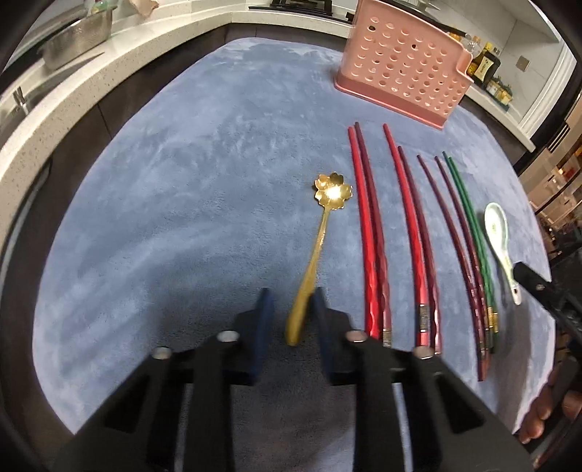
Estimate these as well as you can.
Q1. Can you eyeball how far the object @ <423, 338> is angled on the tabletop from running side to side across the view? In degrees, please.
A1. 90 degrees

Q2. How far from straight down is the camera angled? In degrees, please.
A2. 27 degrees

